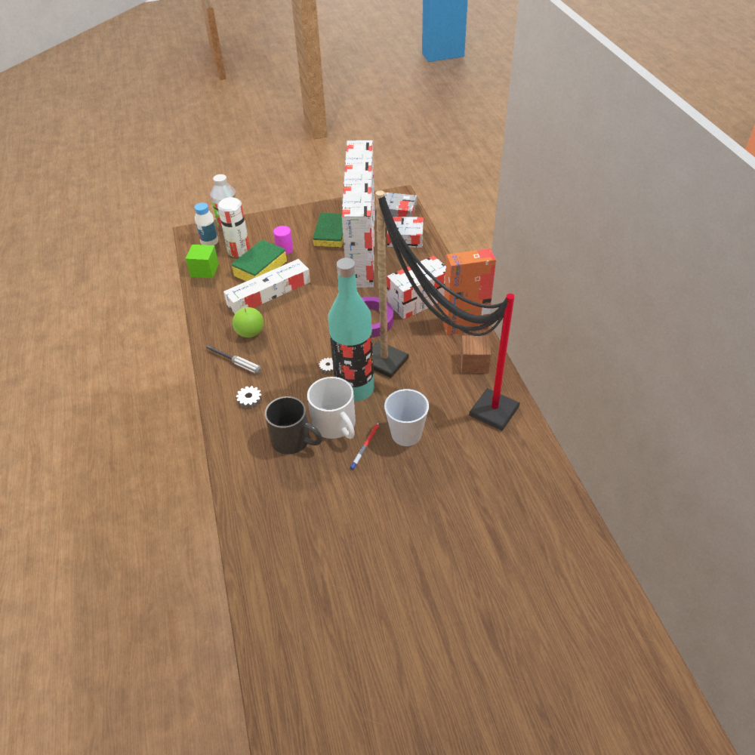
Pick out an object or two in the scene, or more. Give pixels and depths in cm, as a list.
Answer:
- box (409, 230): 168.7 cm
- can (233, 226): 162.8 cm

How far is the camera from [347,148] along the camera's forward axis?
165.3 centimetres

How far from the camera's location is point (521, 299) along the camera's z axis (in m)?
2.001

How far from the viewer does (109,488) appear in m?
2.307

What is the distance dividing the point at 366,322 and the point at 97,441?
153.6 cm

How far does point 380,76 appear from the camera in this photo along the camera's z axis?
4.257 metres

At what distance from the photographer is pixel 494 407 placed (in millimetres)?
1334

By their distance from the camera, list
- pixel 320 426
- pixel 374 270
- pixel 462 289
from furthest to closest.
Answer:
pixel 374 270
pixel 462 289
pixel 320 426

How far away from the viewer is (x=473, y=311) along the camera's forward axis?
1461 mm

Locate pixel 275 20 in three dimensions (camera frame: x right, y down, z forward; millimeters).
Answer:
(-685, -2405, 4873)

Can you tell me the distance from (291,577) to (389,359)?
19.24 inches

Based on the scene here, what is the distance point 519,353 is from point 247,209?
69.43 inches

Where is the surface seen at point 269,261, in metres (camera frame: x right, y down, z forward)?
(-0.242, -0.260, 1.624)

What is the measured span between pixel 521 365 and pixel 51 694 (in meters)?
1.544

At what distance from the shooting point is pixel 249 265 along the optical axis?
5.304 ft

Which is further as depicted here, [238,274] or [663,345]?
[238,274]

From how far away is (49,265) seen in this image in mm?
3106

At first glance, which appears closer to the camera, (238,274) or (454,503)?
(454,503)
